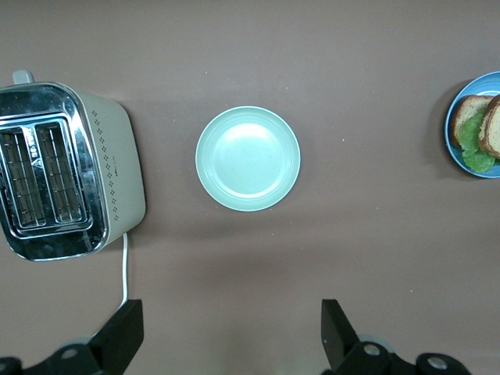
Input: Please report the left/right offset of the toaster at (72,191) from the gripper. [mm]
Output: Looks like 247 millimetres left.
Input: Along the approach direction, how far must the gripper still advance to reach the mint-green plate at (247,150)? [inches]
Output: Approximately 17.0 inches.
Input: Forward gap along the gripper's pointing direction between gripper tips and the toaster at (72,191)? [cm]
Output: Approximately 26.8 centimetres.
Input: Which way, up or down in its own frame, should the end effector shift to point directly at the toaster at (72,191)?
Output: You'd move up.
